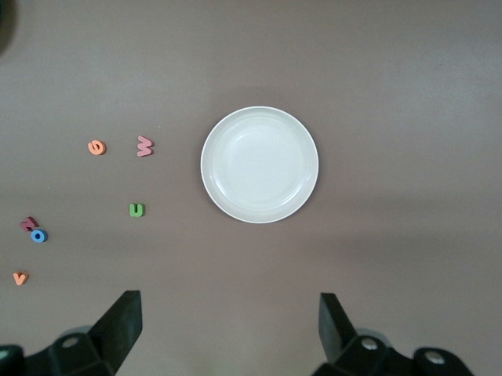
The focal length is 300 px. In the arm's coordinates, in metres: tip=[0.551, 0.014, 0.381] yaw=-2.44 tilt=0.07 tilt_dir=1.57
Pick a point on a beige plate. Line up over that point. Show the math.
Beige plate: at (260, 164)
Spot straight below the gripper: (254, 186)
Error right in the image ≈ 0.011 m
Error up in the image ≈ 0.039 m
Image right, in the arm's axes = (cos(yaw), sin(yaw)) = (cos(-2.44), sin(-2.44)) = (-0.764, -0.645)
Image up, in the arm's axes = (-sin(yaw), cos(yaw)) = (0.645, -0.764)
Move = error right · image right + error up · image up = 0.011 · (-0.764, -0.645) + 0.039 · (0.645, -0.764) = (0.017, -0.037) m
Target = tip + move = (0.551, 0.014) + (0.017, -0.037) = (0.568, -0.023) m
Length of the move = √(0.017² + (-0.037)²) = 0.041 m
Lined up to begin with (within 0.02 m)? 0.041 ≥ 0.02, so no
